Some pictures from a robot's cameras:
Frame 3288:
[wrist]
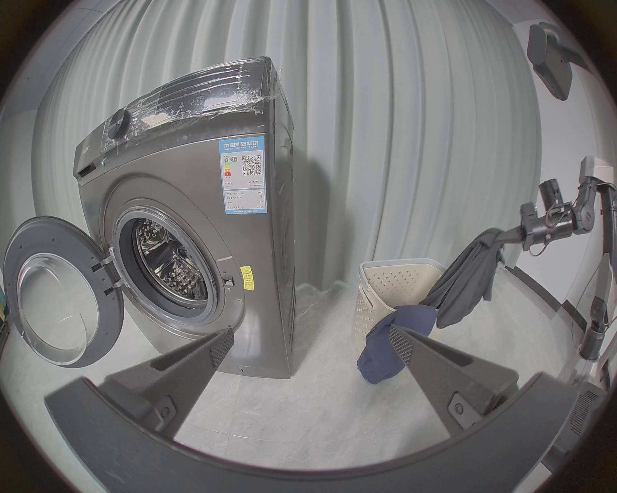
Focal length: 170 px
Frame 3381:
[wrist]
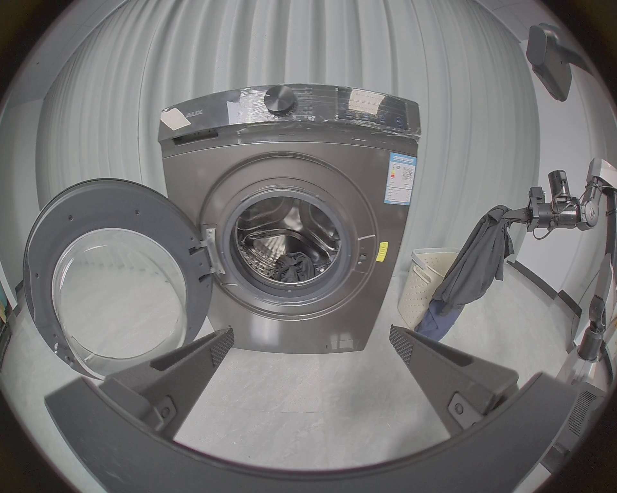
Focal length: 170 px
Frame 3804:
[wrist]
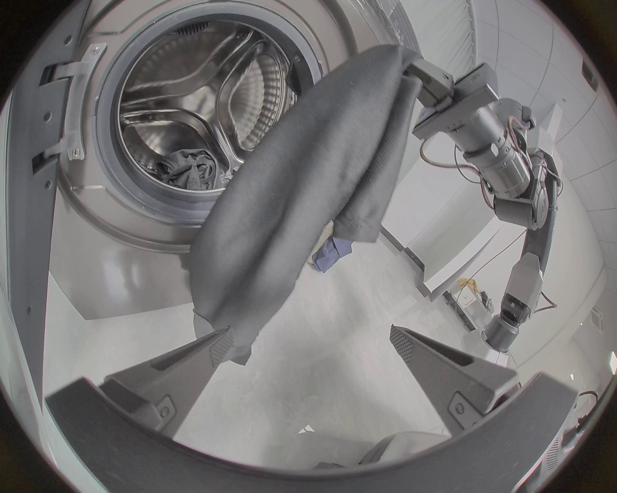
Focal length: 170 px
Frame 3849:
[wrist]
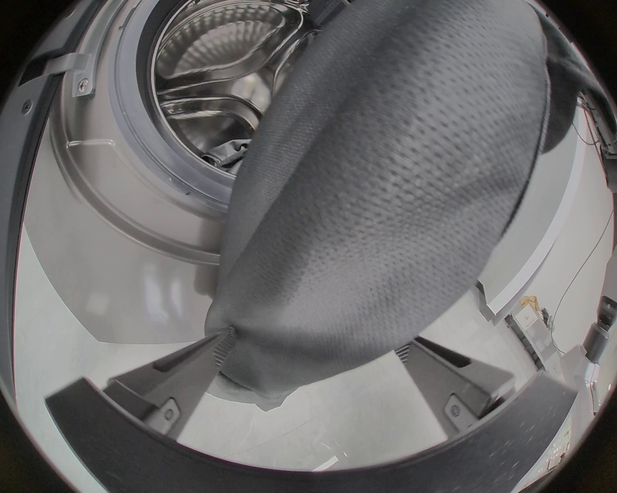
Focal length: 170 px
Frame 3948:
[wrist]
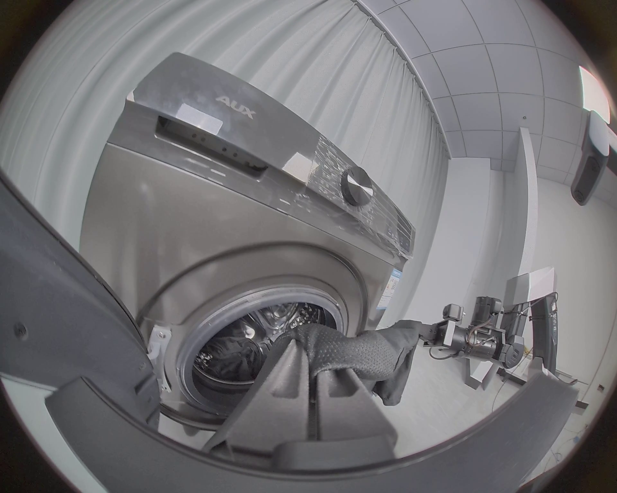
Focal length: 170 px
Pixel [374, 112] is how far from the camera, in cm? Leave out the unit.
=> 91.3
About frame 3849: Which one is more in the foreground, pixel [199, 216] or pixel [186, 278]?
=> pixel [199, 216]
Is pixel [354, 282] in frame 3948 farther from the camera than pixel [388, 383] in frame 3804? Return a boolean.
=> False
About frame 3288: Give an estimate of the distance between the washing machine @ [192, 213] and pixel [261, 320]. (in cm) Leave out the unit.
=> 26.2
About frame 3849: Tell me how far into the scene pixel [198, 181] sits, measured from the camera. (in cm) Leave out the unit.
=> 12.3
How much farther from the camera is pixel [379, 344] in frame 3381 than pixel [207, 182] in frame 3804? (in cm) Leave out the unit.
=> 29.8
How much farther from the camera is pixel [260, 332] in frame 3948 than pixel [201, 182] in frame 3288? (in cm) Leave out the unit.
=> 35.3
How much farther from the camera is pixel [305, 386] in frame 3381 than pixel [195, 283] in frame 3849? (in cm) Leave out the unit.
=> 30.5
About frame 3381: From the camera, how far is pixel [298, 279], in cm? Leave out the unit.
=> 57.1
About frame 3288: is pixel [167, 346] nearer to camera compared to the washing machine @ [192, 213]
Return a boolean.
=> False
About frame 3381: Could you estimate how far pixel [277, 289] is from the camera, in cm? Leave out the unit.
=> 51.3
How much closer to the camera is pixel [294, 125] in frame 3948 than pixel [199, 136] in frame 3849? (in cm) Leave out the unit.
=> 11.5
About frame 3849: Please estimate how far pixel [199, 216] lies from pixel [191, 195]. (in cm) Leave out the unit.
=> 2.2
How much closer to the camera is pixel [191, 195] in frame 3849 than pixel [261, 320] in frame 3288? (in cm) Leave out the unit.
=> 22.3
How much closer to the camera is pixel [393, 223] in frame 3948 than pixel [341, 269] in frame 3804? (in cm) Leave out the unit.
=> 68.2
